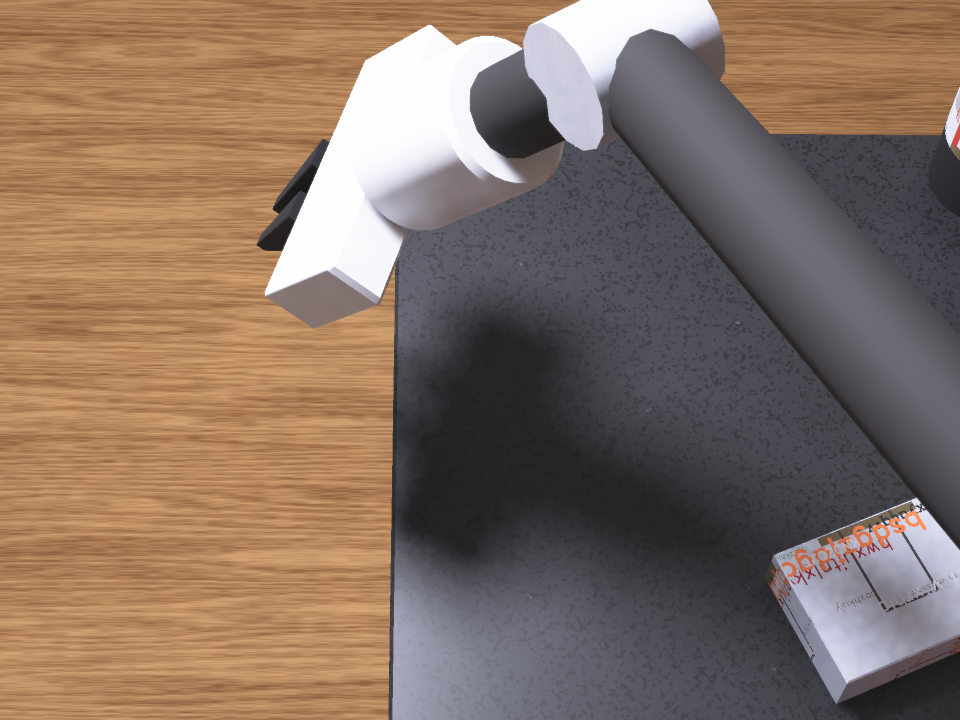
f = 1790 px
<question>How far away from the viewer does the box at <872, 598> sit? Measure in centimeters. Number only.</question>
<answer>85.0</answer>
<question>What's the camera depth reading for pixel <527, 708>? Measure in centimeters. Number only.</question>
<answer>84.6</answer>
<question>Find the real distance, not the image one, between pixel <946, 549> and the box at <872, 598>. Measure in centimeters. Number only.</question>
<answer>4.7</answer>
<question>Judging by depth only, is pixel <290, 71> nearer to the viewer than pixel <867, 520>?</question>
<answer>No.</answer>
